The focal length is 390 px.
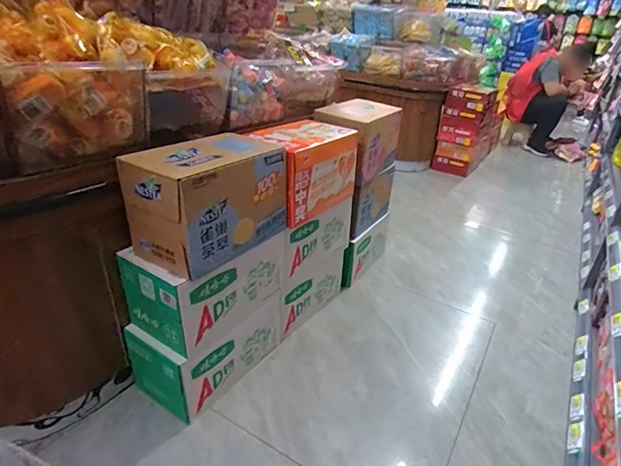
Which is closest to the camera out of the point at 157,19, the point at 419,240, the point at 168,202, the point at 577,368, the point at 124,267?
the point at 168,202

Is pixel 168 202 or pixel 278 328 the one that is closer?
pixel 168 202

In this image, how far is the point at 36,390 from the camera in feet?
3.167

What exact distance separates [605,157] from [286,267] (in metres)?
2.260

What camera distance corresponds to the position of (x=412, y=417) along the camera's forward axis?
0.980 meters

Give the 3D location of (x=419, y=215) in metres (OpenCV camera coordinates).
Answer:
(0.563, -0.090, 1.957)

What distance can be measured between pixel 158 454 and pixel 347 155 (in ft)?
2.929

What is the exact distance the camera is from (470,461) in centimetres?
87.2

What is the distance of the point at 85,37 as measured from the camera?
89.8 cm

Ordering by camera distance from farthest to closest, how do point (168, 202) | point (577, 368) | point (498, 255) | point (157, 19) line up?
point (498, 255), point (157, 19), point (577, 368), point (168, 202)

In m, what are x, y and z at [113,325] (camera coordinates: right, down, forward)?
(-0.477, 0.227, 1.023)

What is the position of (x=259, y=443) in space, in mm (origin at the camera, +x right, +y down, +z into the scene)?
(-112, 479, 903)

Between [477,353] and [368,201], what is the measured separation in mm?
635

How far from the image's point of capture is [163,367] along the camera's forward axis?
3.127 feet

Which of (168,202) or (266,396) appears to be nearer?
(168,202)

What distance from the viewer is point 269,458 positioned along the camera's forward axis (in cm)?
87.7

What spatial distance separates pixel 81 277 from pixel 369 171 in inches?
35.07

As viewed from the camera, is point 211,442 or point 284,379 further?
point 284,379

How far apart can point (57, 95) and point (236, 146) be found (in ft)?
1.155

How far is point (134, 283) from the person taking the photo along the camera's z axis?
91.6cm

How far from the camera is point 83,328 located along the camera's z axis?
39.10 inches

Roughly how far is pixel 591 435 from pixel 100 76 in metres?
1.233

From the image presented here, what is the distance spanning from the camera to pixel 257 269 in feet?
3.233
